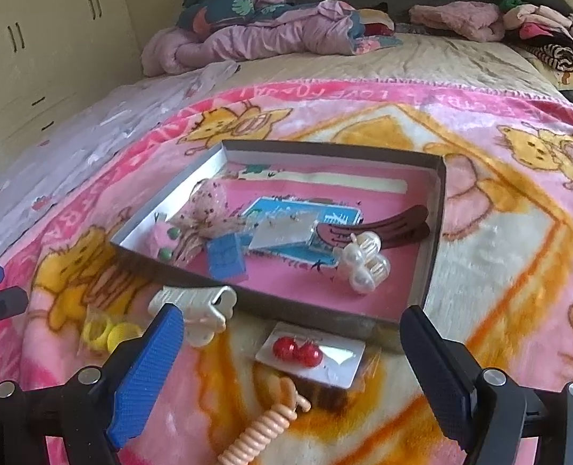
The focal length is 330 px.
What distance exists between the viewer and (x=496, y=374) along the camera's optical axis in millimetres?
68

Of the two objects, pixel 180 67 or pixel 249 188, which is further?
pixel 180 67

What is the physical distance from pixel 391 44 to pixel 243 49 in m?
0.635

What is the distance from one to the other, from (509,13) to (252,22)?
1.239 meters

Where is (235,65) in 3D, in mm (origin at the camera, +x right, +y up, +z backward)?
(-195, 632, -1111)

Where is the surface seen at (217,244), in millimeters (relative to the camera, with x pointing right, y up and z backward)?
(-63, -11, -295)

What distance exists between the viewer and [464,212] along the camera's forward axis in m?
0.309

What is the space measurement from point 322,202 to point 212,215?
4.73 inches

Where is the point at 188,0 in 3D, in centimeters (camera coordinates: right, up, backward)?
(-58.9, 137.6, -151.9)

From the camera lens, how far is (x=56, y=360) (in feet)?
0.806

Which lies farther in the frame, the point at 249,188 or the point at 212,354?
the point at 249,188

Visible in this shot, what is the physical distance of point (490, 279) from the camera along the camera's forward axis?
235 mm

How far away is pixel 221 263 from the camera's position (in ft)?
0.894

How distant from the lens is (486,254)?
10.13 inches

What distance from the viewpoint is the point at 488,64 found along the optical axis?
82.5 cm

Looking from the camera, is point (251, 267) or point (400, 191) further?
point (400, 191)

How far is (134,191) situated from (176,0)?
8.137 ft

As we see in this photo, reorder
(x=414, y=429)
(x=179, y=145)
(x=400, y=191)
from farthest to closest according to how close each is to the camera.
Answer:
(x=179, y=145) → (x=400, y=191) → (x=414, y=429)

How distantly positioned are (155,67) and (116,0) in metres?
1.493

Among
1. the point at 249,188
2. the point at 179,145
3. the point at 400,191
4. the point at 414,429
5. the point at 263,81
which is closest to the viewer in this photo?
the point at 414,429

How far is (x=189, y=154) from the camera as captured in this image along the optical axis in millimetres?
532

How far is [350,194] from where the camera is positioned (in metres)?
0.361

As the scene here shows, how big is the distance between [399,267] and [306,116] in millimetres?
393
